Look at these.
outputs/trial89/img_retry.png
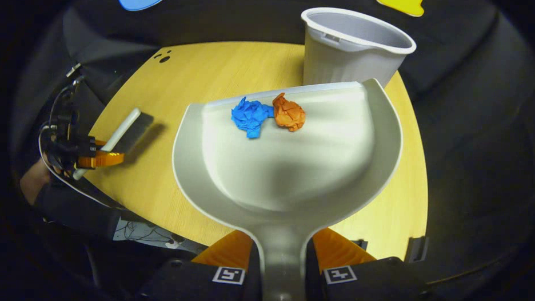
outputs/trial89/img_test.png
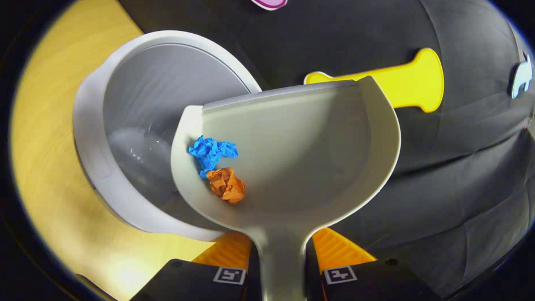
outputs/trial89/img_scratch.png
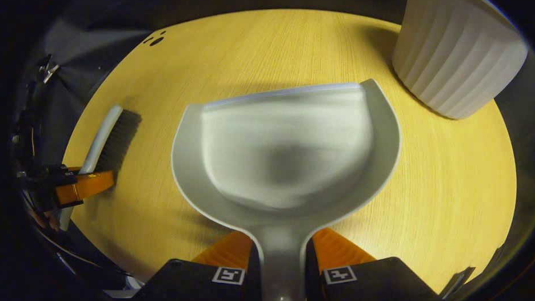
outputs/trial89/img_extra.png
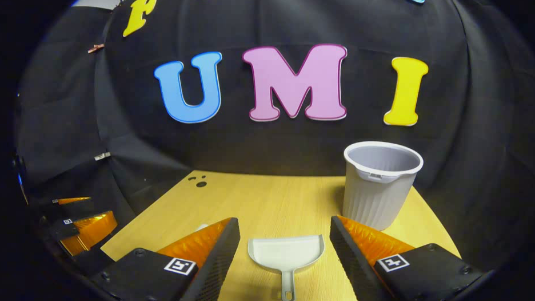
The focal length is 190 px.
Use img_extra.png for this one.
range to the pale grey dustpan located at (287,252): 39.8cm
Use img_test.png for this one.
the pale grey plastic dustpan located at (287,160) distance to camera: 14.9cm
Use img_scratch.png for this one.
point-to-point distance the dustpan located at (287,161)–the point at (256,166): 2.6cm
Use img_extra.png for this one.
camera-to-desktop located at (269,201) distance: 63.9cm
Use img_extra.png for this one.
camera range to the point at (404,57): 38.6cm
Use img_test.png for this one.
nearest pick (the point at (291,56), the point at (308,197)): The point at (308,197)
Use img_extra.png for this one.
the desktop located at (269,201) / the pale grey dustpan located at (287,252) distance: 25.9cm
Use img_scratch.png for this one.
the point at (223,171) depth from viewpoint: 15.5cm
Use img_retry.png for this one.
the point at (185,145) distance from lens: 15.1cm
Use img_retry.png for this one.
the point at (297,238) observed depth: 9.8cm
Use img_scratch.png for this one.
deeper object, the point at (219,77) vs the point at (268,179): The point at (219,77)
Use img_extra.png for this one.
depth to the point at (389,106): 49.3cm
